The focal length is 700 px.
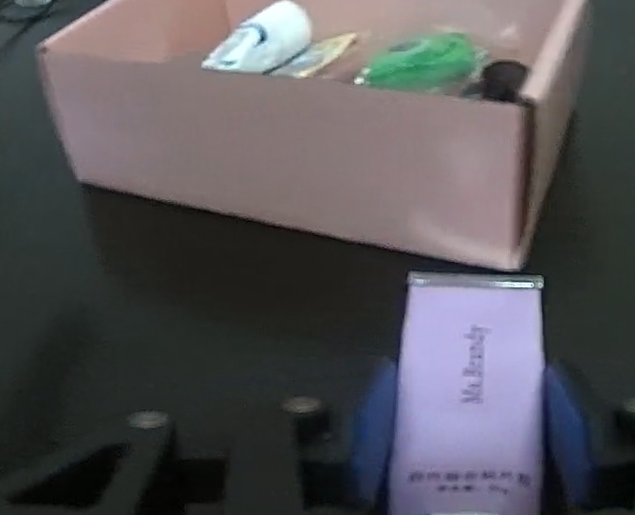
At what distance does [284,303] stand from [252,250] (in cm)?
2.7

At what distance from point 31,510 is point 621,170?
0.226m

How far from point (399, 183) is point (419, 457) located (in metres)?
0.095

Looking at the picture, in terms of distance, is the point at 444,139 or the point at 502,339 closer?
the point at 502,339

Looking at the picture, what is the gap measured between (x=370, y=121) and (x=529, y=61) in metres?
0.117

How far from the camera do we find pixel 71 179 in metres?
0.274

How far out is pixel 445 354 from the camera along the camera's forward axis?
128 mm

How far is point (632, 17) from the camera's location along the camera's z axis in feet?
1.137

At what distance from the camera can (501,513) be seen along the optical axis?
0.358ft

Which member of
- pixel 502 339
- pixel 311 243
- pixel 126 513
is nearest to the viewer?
pixel 126 513

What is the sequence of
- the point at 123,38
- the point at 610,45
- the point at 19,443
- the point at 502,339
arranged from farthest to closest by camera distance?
the point at 610,45, the point at 123,38, the point at 19,443, the point at 502,339

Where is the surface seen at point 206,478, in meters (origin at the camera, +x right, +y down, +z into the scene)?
(-0.016, 0.030, 0.091)

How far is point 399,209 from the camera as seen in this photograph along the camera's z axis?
201mm

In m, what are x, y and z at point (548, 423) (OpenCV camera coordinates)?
(0.039, 0.030, 0.116)

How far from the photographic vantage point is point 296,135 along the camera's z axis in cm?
20.1

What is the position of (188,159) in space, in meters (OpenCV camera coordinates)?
(-0.043, -0.032, 0.229)

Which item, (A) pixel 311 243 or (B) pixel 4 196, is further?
(B) pixel 4 196

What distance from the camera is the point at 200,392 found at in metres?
0.184

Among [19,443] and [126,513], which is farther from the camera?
[19,443]

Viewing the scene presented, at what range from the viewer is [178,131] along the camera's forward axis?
8.76 inches

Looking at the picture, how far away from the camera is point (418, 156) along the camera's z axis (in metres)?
0.186

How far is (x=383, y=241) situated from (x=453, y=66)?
68mm

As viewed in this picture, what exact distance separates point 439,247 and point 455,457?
0.317 ft
